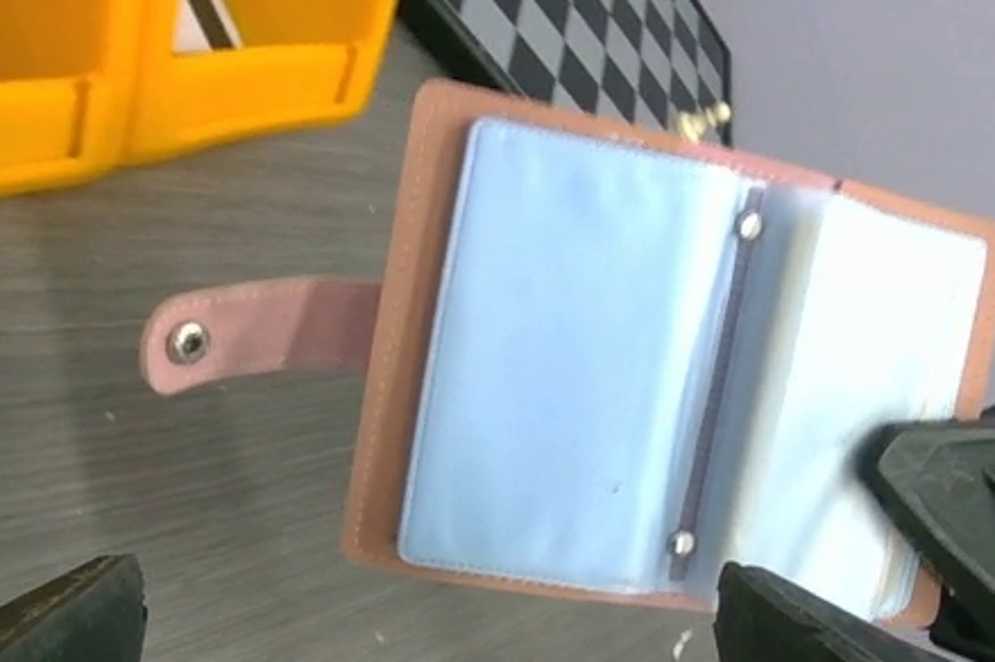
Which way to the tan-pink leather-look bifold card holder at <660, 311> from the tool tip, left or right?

Right.

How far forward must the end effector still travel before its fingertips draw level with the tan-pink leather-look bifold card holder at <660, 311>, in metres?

0.074 m.

